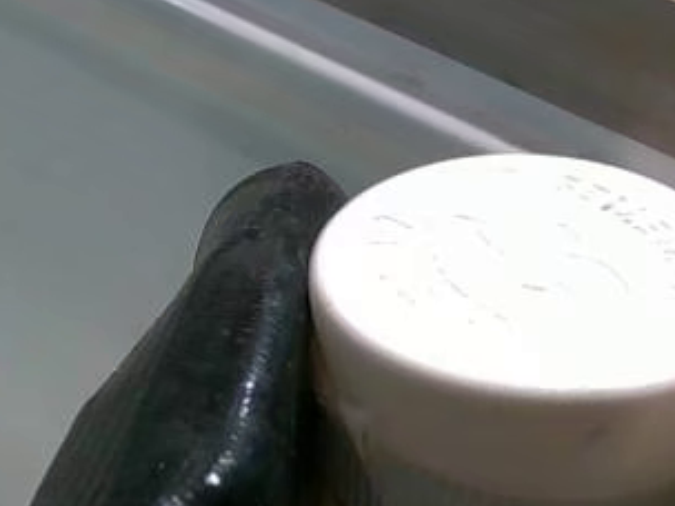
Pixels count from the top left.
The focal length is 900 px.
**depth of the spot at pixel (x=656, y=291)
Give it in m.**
Around 0.067 m.

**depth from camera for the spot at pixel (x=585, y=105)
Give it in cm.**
Around 15.6 cm.

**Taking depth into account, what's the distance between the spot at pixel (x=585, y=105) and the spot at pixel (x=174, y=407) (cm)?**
Around 11.6 cm.

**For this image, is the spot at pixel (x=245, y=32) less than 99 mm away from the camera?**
No.

